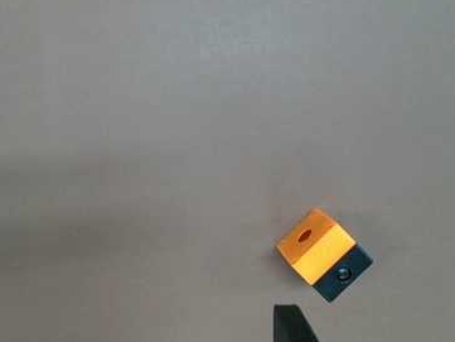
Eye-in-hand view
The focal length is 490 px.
[request] Ignoring left-right and up-down, how far ahead of the fingers along the tool axis is the orange block at pixel column 322, row 253 in centimetres?
[reply] 37.7 cm
[request] Estimate the left/right move needed to align the gripper with the orange block at pixel column 322, row 253. Report lengths in centimetres.
[reply] Right: 19.5 cm
